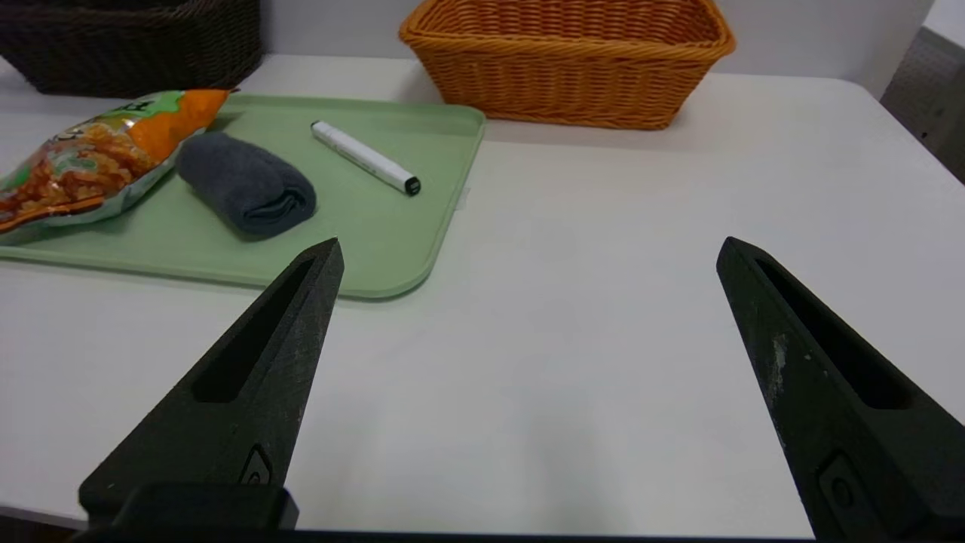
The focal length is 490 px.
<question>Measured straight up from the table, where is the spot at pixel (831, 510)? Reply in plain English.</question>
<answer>Its height is 14 cm.</answer>
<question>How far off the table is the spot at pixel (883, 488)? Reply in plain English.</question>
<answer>Its height is 15 cm.</answer>
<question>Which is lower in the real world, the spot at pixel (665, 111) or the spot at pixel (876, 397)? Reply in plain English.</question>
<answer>The spot at pixel (665, 111) is lower.</answer>
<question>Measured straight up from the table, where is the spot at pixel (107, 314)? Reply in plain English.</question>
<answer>It's 0 cm up.</answer>
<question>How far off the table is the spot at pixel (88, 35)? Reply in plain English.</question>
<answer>It's 7 cm up.</answer>
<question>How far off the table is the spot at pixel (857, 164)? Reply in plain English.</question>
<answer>Its height is 0 cm.</answer>
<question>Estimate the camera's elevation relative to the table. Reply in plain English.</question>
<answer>The camera is at 22 cm.</answer>
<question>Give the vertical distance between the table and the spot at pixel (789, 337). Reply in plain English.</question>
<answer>It's 15 cm up.</answer>
